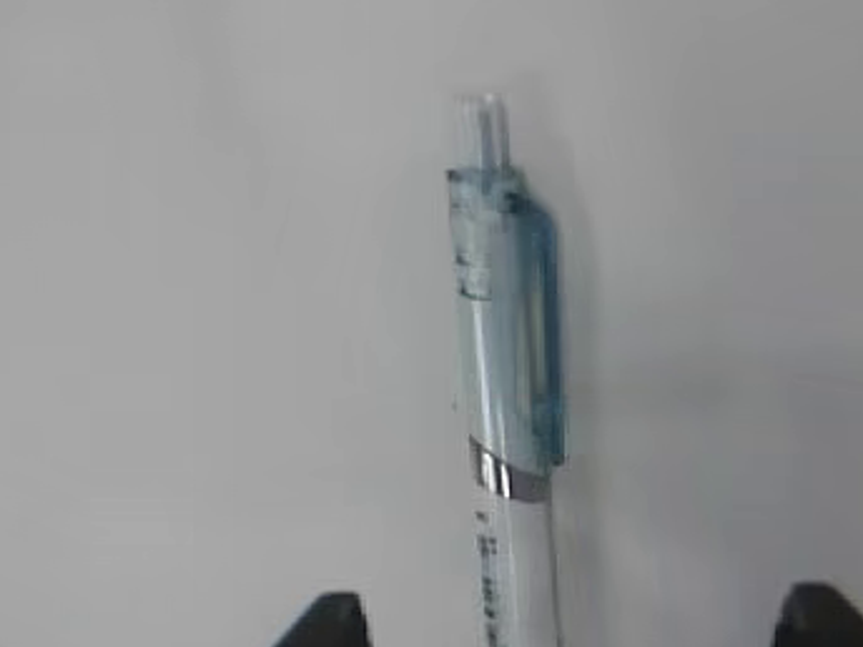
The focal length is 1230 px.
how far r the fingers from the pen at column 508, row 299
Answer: The gap is 7.6 cm.
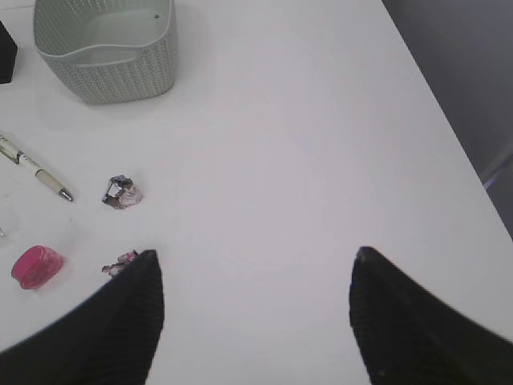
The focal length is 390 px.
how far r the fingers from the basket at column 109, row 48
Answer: The gap is 36.7 cm.
